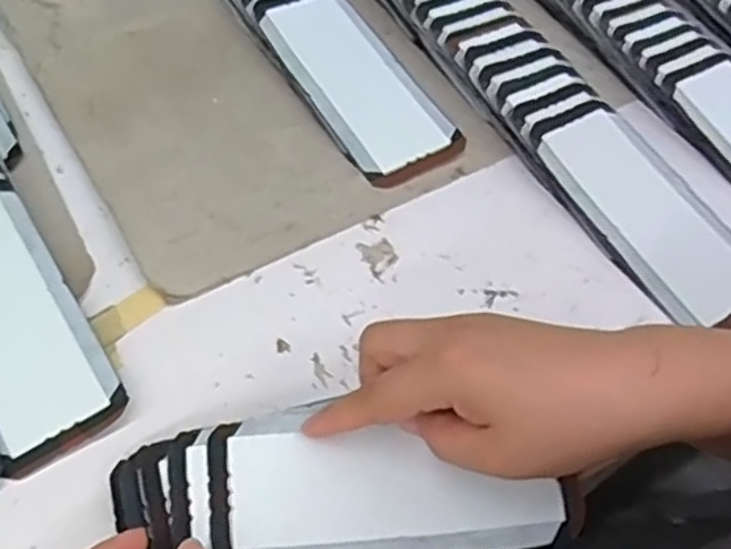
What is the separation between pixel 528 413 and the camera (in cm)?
29.4

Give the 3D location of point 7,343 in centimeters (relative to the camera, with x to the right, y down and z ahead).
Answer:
(-18.2, 3.5, 37.4)

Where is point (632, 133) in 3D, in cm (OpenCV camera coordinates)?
(16.8, -8.8, 50.3)

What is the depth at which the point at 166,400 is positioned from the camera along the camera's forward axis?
378 mm

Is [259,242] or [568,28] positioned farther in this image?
[568,28]

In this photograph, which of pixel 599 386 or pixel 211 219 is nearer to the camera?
pixel 599 386

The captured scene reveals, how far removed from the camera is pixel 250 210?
1.465 ft

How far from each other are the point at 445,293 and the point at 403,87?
153 mm

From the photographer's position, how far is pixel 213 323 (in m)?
0.407

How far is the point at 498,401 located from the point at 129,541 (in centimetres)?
16.0

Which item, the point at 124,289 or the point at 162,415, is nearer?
the point at 162,415

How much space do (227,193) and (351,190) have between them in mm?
75

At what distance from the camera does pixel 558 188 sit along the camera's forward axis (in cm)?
48.1

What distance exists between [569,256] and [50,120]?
327 millimetres

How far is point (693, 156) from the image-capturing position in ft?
1.675

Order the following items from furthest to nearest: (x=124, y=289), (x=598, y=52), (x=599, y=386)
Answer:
1. (x=598, y=52)
2. (x=124, y=289)
3. (x=599, y=386)

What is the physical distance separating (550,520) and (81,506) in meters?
0.215

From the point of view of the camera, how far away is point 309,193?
0.461m

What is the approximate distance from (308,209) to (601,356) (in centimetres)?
20.4

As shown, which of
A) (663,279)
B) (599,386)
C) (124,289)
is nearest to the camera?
(599,386)

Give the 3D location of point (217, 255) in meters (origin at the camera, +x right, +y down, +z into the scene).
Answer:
(-0.085, -0.011, 0.429)

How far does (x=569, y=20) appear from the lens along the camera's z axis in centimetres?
56.9

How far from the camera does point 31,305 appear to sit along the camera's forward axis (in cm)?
38.5
